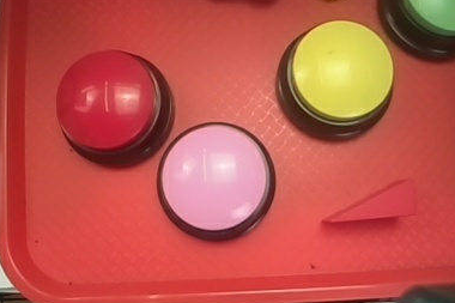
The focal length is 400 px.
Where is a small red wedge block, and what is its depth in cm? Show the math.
Pixel: (376, 206)
Edge pixels: (336, 212), (416, 195)
Apparent size = √((416 - 336)² + (212 - 195)²) = 82 px
Real size ≈ 5.7 cm
Depth = focal length × real size / apparent size = 400 × 5.7 / 82 = 27.8 cm
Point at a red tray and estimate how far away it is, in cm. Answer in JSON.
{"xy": [96, 264], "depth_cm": 30.2}
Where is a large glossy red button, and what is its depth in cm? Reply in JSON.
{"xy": [111, 102], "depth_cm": 27.0}
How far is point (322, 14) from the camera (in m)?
0.31
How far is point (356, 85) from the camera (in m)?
0.27
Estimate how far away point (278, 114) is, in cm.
30.6
